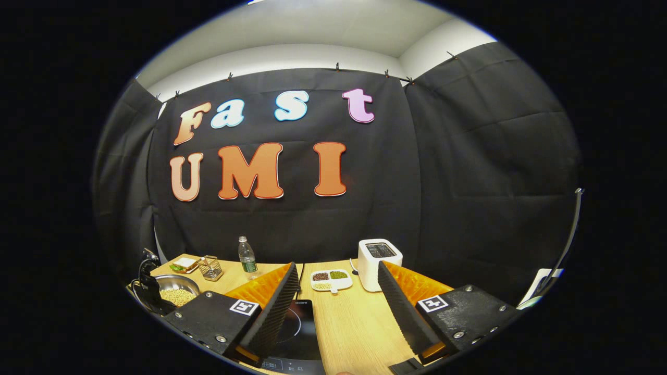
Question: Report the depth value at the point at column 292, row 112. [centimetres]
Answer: The range from the camera to the point at column 292, row 112 is 88 cm.

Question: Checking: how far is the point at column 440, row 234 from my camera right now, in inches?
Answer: Along the camera's viewing axis, the point at column 440, row 234 is 32 in out.

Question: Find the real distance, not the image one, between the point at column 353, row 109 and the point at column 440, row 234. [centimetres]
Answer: The distance from the point at column 353, row 109 to the point at column 440, row 234 is 103 cm.

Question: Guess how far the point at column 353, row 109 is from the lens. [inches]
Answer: In this image, the depth of the point at column 353, row 109 is roughly 37 in.

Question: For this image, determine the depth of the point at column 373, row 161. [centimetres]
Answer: Measured from the camera, the point at column 373, row 161 is 94 cm away.

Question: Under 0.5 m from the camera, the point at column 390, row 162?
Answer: no

